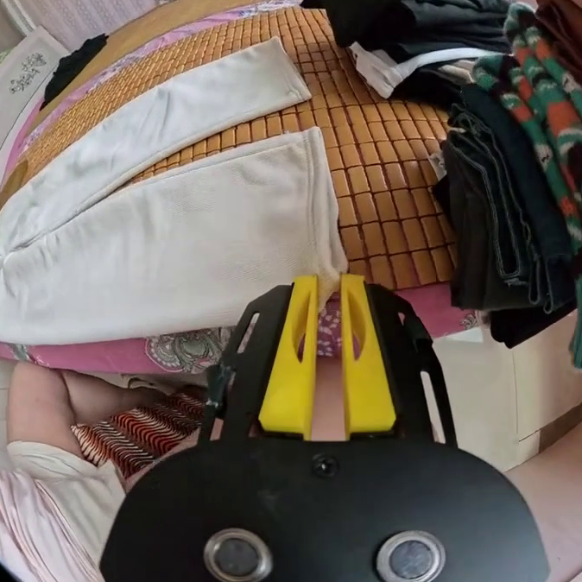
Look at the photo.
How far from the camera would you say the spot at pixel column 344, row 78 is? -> 0.284 meters
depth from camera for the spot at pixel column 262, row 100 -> 0.290 meters
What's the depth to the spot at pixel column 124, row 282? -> 0.268 meters
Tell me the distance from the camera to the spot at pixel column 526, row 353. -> 0.595 meters
